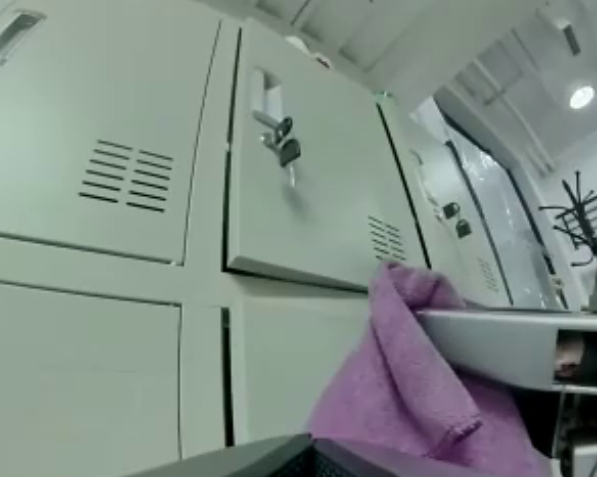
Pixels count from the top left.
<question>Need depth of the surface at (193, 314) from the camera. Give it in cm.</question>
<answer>20.9</answer>
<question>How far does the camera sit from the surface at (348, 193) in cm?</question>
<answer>36.3</answer>
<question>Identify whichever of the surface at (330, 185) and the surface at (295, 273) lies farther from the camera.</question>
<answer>surface at (330, 185)</answer>
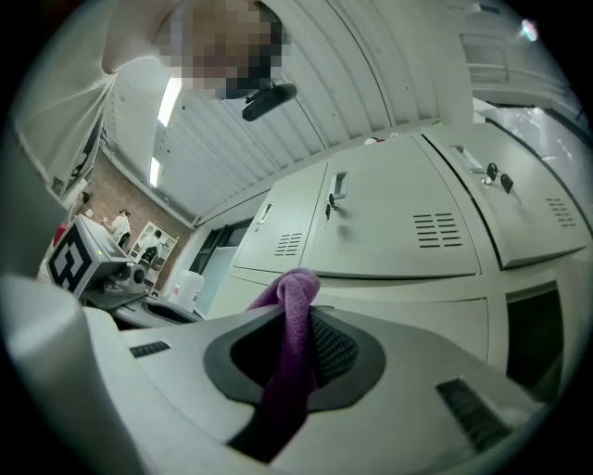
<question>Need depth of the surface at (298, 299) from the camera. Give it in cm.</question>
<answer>9.5</answer>
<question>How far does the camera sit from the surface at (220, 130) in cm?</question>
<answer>143.1</answer>
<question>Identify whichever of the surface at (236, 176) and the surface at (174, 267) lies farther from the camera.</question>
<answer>surface at (174, 267)</answer>
